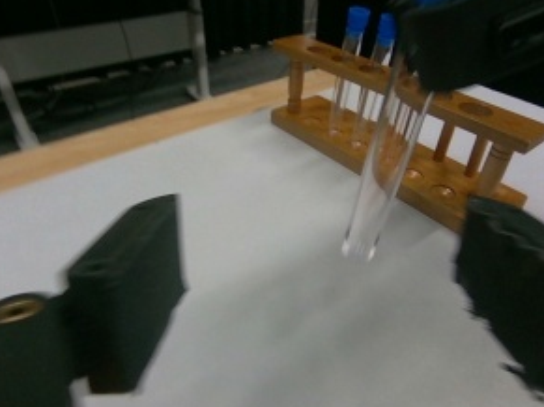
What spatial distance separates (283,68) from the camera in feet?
7.560

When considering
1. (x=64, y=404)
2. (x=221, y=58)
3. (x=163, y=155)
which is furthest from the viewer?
(x=221, y=58)

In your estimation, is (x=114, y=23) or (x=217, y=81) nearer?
(x=114, y=23)

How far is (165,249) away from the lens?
0.295 feet

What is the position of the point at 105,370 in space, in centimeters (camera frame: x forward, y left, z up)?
(7.5, 3.1, -3.1)

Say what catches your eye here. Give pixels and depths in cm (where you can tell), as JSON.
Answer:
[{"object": "wooden rack", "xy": [447, 114], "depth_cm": 27.2}, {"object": "tube", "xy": [382, 170]}]

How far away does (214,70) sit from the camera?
2254mm

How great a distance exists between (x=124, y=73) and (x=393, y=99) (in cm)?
227.1

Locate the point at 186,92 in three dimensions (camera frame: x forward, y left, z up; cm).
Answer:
(200.6, 42.0, 54.5)

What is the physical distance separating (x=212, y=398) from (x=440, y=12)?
19.2 cm

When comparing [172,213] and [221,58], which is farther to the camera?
[221,58]

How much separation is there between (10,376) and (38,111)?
6.710ft

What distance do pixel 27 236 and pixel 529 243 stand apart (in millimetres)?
314

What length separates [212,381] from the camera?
209mm

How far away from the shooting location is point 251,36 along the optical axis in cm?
248.5

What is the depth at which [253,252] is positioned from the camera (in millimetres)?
282

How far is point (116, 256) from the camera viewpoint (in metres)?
0.075

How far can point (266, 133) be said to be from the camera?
415 millimetres
